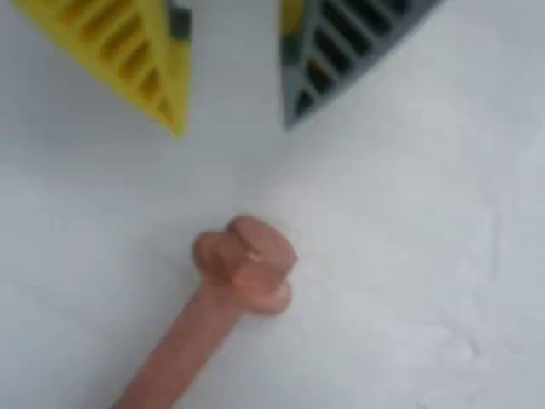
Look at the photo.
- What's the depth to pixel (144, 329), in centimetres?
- 15.1 cm
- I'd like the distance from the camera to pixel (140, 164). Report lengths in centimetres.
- 16.0 cm
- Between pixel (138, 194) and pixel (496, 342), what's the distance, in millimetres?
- 159 mm
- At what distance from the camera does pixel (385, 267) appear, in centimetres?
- 16.1 cm
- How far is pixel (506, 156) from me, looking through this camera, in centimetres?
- 16.9 cm
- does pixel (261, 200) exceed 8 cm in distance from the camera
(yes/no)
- Yes
